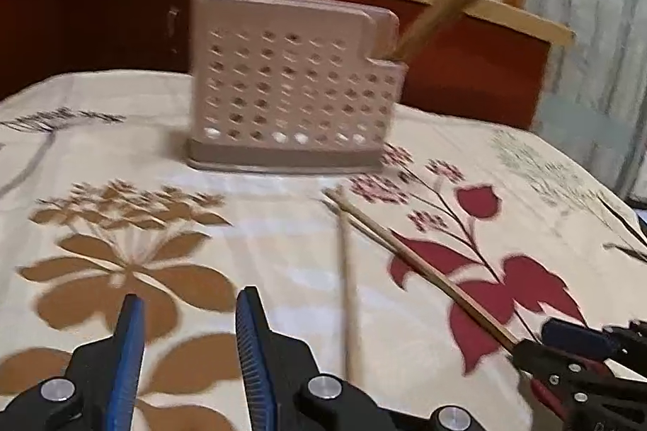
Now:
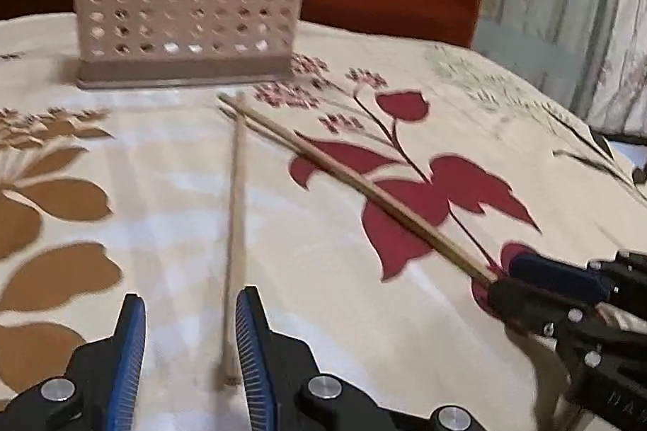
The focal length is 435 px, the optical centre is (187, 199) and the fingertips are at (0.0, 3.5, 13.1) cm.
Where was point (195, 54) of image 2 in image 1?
[300, 145]
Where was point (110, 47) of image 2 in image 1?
[224, 132]
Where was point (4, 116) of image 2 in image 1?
[120, 189]
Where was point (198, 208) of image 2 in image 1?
[315, 304]
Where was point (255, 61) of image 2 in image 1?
[352, 154]
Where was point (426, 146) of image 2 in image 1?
[498, 245]
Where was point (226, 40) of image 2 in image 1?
[329, 134]
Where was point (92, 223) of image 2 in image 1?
[225, 313]
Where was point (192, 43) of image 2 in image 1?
[299, 134]
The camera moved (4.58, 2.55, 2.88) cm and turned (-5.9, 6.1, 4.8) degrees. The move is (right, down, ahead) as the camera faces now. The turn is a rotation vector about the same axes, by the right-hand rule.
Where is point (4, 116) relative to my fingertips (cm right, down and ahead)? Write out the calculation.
Match in image 1: (120, 189)
Lens distortion: too large to triangulate
Depth ≈ 29.9 cm
Right of the camera ≈ -13.6 cm
Down from the camera ≈ -6.2 cm
Offset = (right, down, depth) - fingertips = (-13.6, -6.2, 29.9) - (0.0, 3.5, 13.1) = (-13.6, -9.7, 16.8) cm
Between the fingers? no
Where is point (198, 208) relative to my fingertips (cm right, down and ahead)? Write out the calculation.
Match in image 1: (315, 304)
Lens distortion: too large to triangulate
Depth ≈ 21.9 cm
Right of the camera = (x - centre x) × depth / focal length = (198 - 187) × 21.9 / 435 = 0.6 cm
Down from the camera = (y - centre y) × depth / focal length = (208 - 199) × 21.9 / 435 = 0.5 cm
Offset = (right, down, depth) - fingertips = (0.6, 0.5, 21.9) - (0.0, 3.5, 13.1) = (0.6, -3.0, 8.8) cm
Between the fingers? no
